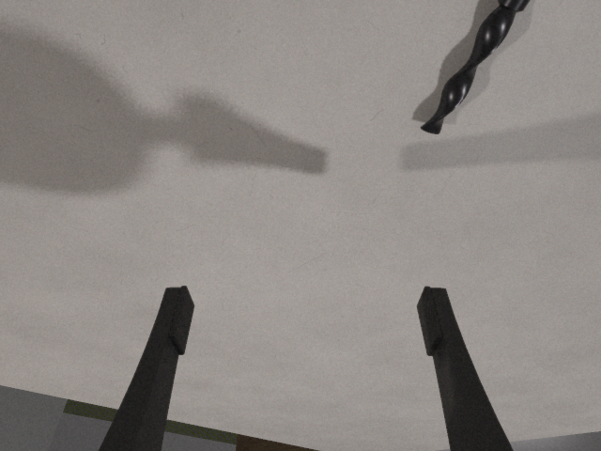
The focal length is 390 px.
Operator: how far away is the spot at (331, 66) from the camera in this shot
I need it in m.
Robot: 0.117 metres
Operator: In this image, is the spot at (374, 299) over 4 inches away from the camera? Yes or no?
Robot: yes
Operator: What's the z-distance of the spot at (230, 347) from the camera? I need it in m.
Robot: 0.294 metres
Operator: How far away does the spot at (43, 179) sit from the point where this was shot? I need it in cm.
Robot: 15.8 centimetres
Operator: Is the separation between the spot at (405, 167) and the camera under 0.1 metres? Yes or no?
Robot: no
